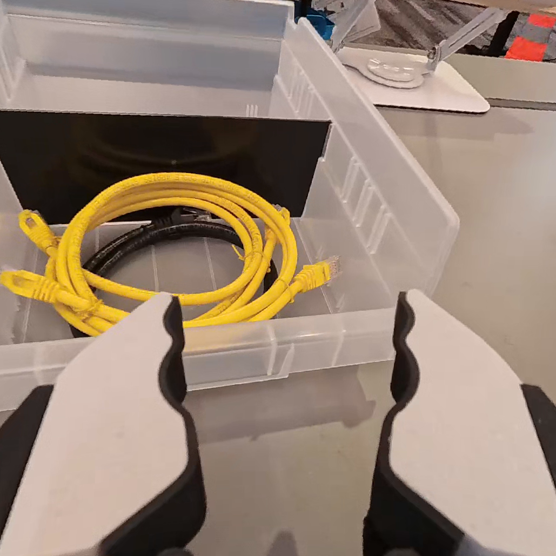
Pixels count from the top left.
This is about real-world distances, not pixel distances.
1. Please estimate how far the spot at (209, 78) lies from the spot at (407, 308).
337 millimetres
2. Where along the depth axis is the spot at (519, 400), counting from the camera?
81 millimetres
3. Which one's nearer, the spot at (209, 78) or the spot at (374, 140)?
the spot at (374, 140)
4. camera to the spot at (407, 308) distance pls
114 millimetres
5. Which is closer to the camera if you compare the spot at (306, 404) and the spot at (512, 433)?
the spot at (512, 433)
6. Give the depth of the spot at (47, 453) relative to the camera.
73 millimetres
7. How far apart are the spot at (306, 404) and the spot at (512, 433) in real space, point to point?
158 millimetres
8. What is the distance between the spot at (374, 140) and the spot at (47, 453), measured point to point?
216 millimetres
